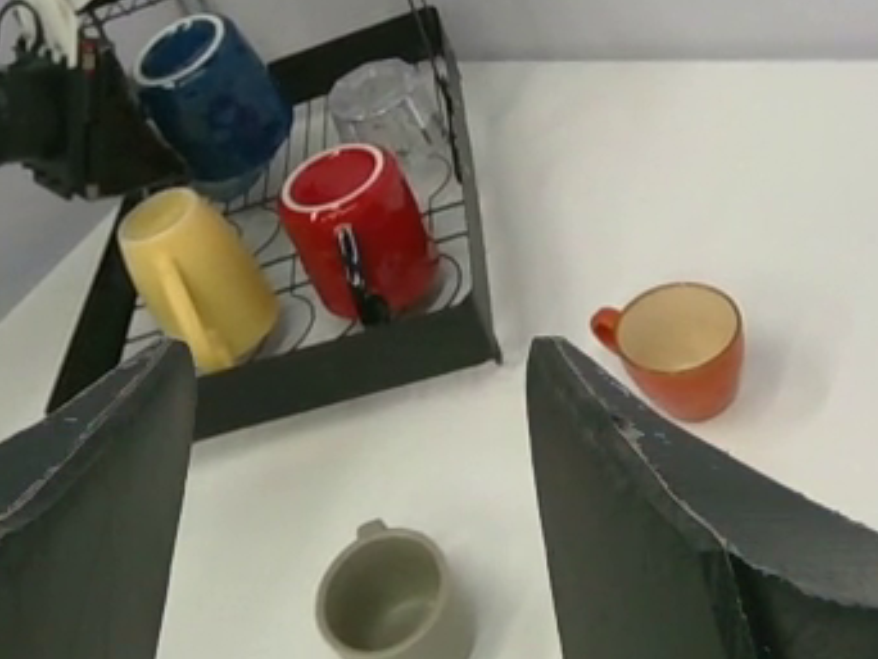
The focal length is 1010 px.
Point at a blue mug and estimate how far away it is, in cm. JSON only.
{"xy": [209, 96], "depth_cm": 65.2}
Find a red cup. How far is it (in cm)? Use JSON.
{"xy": [350, 214], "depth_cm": 61.2}
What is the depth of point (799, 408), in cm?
51.4
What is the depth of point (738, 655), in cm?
6.6
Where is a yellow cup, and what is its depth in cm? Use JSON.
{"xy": [204, 288], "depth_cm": 64.4}
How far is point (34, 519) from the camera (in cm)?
8.1
